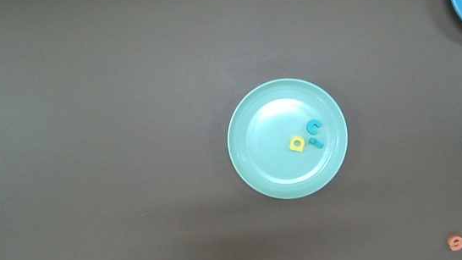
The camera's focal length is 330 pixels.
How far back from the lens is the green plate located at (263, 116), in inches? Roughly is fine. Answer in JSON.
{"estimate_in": 22}
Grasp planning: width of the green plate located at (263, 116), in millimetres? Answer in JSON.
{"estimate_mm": 199}
